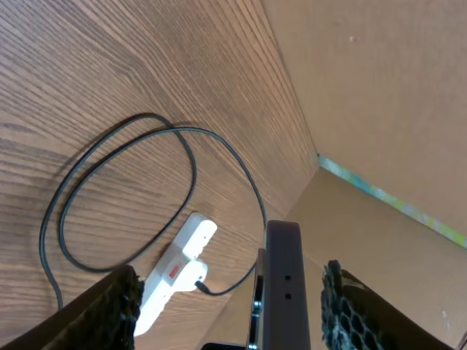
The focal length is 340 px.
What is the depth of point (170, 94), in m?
0.35
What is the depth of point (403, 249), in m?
0.74
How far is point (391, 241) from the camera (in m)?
0.75
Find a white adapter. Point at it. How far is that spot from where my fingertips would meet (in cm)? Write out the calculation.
Where the fingertips would meet: pixel (233, 283), depth ≈ 9.5 cm
White adapter: pixel (175, 276), depth ≈ 46.1 cm
Ahead = object depth − fingertip depth = 46.1 − 9.5 = 36.6 cm
Right of the fingertips ≈ -8.4 cm
Down from the fingertips ≈ 12.0 cm
Total distance = √(ahead² + right² + down²) = √(36.6² + (-8.4)² + 12.0²) = 39.4 cm
